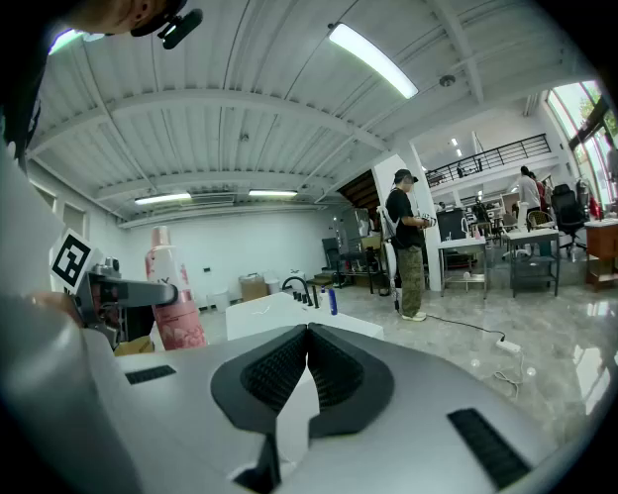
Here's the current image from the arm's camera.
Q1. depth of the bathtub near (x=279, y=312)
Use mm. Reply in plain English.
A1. Measured from the camera, the bathtub near (x=279, y=312) is 1275 millimetres away.

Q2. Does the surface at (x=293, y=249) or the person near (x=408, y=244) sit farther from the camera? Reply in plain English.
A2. Checking the surface at (x=293, y=249) against the person near (x=408, y=244), the farther from the camera turns out to be the surface at (x=293, y=249).

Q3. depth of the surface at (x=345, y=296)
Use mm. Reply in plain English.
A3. Along the camera's viewing axis, the surface at (x=345, y=296) is 2991 millimetres out.

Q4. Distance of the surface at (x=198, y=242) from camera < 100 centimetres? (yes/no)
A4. no

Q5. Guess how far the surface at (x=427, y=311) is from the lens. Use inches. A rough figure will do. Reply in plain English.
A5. The distance from the camera to the surface at (x=427, y=311) is 61 inches.

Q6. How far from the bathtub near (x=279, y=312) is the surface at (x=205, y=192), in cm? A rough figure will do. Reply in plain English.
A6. distance from the surface at (x=205, y=192) to the bathtub near (x=279, y=312) is roughly 349 centimetres

